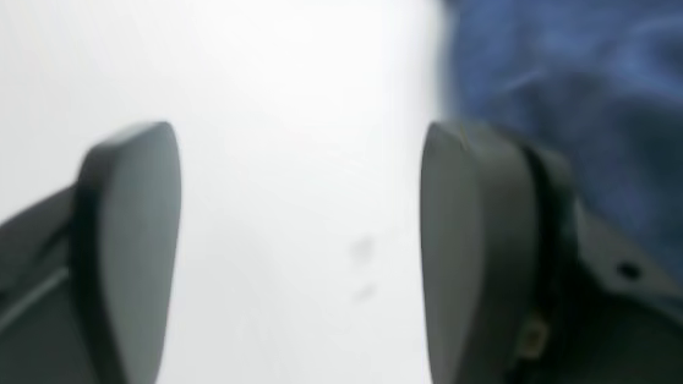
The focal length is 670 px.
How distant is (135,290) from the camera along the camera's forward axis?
97mm

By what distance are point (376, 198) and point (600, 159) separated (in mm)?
75

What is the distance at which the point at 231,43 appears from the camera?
0.950 ft

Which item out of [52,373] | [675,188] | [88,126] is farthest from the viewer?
[88,126]

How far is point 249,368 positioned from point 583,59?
0.15 metres

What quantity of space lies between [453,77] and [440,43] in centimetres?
2.4

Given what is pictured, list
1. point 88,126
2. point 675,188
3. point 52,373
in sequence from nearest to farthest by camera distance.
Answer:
point 52,373 → point 675,188 → point 88,126

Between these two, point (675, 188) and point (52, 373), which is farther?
point (675, 188)

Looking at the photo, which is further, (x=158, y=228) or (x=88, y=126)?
(x=88, y=126)

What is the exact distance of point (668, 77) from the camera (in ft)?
0.73

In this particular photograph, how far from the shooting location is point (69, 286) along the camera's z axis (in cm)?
8.5

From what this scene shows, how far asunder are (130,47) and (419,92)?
13.5cm

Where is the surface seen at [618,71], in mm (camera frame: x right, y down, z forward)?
(91, -39, 222)

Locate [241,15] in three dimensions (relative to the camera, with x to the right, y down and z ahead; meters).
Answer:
(-0.045, -0.079, 0.297)

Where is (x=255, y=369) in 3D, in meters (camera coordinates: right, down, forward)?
(-0.028, 0.058, 0.214)

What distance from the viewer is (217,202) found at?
0.25 m

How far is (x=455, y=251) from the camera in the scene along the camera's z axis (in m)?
0.10

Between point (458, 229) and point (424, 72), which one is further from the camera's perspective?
point (424, 72)

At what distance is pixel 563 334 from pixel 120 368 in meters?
0.06

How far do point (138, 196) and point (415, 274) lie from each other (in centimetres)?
13.6

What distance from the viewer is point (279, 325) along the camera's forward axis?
0.724 ft

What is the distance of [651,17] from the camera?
0.25m

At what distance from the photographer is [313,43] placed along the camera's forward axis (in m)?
0.28
